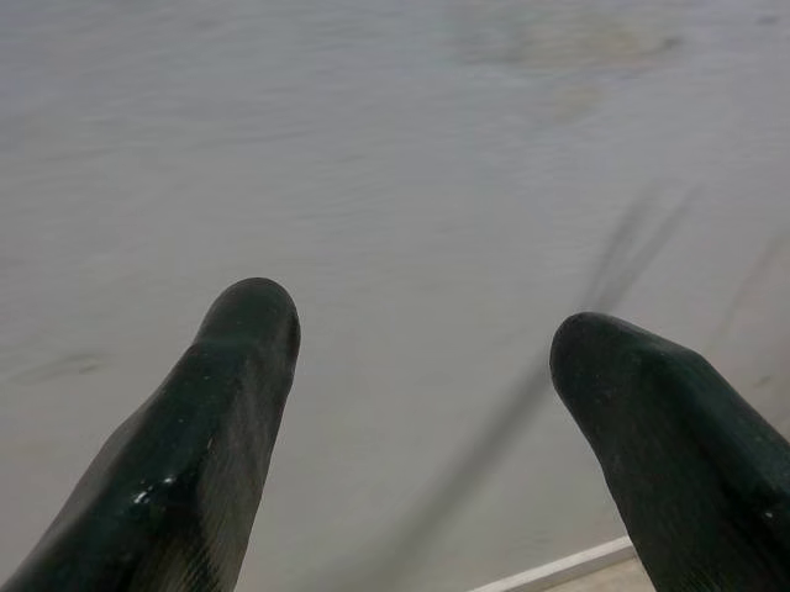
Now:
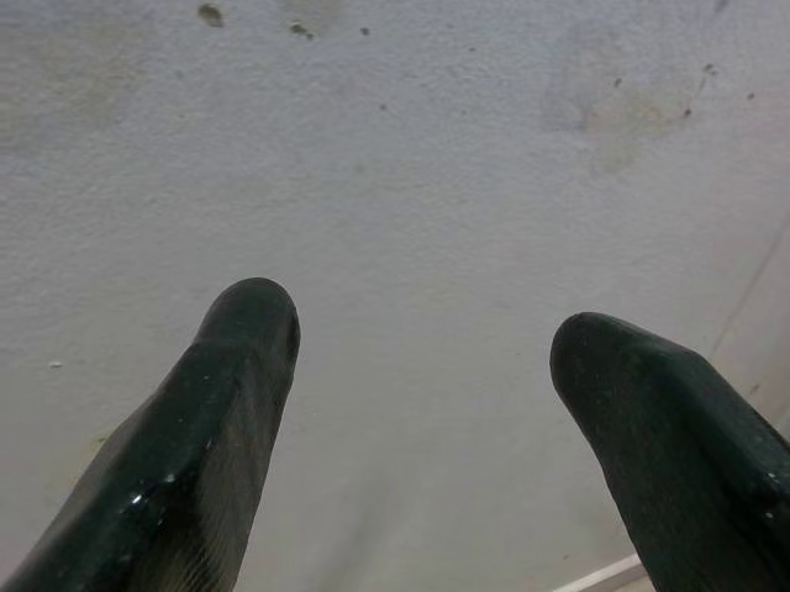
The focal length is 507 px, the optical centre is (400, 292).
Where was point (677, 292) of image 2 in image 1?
[660, 272]
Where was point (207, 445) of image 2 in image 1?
on the gripper
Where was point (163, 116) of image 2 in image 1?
out of view
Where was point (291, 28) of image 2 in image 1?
out of view
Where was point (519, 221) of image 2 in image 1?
[440, 183]
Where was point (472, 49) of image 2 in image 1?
out of view
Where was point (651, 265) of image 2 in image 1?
[625, 239]
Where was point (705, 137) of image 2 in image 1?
[696, 77]
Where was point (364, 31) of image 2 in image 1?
out of view
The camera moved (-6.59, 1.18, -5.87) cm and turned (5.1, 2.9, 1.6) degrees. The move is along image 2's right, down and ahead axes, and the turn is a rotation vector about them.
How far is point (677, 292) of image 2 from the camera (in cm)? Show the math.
Match in image 1: (660, 272)
Lens distortion: small
With the camera's turn undone = (660, 272) rotated by (-5.1, -2.9, -1.6) degrees = (628, 310)
Shift in x = 628 - 677 = -49 px
Pixels from centre = 628 - 400 = 228 px
Depth = (focal length × move right - pixels from centre × move ahead) / shift = (507 × (-6.59) - 228 × (-5.87)) / (-49) = (-3341.13 - (-1338.36)) / (-49) = -2002.77 / (-49) = 40.9 cm
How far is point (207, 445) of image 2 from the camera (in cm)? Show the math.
Match in image 1: it moves with the camera, so can't triangulate
Depth by eye ≈ 5.9 cm
